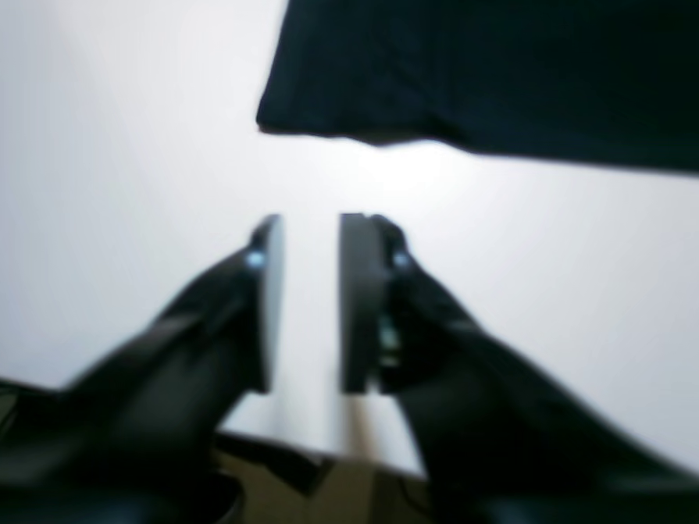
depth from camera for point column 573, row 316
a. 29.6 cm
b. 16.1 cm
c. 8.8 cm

b.

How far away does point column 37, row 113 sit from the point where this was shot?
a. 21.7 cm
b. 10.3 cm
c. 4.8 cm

a.

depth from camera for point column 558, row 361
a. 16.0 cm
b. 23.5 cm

a.

